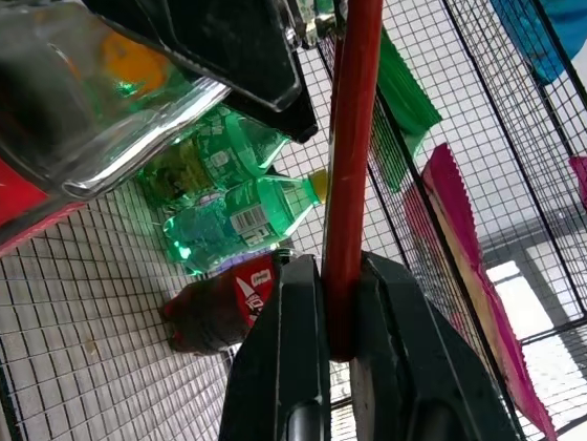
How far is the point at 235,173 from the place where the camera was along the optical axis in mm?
365

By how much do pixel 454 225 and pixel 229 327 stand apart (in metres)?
0.176

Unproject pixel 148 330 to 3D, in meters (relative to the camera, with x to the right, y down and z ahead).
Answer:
(-0.103, 0.078, 0.292)

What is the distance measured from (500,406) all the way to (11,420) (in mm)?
185

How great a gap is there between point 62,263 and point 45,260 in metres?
0.012

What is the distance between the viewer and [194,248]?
37.4cm

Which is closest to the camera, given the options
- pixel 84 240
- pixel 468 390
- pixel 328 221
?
pixel 468 390

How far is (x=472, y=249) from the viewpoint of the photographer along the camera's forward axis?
0.710ft

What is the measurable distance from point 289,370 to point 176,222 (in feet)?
1.095

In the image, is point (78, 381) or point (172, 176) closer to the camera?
point (78, 381)

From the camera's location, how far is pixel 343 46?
8.6 centimetres

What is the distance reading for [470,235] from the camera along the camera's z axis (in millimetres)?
217

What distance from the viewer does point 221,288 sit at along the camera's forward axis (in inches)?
12.22

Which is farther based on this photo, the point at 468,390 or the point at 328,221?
the point at 328,221

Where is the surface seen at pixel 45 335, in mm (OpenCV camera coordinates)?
(-120, 56, 198)

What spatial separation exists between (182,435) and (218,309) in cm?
8.7

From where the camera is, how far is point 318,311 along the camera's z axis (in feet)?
0.249

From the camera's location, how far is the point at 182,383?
30.8cm

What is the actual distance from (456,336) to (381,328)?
0.012m

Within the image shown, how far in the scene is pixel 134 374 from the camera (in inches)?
9.96

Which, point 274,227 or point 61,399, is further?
point 274,227

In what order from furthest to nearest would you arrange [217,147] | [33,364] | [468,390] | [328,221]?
[217,147]
[33,364]
[328,221]
[468,390]

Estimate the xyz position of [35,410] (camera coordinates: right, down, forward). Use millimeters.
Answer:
(-111, 81, 174)
